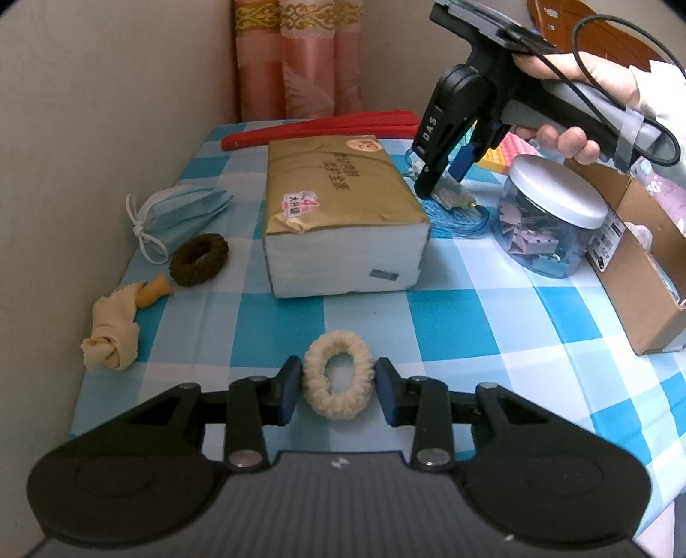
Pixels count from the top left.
### Measure the width of the gold tissue pack from the image. Use centimeters.
~9.2 cm

### Of the blue face mask and the cream scrunchie, which is a longer way from the camera?
The blue face mask

### Which one is deeper in the image, the sachet or the knotted yellow cloth?
The sachet

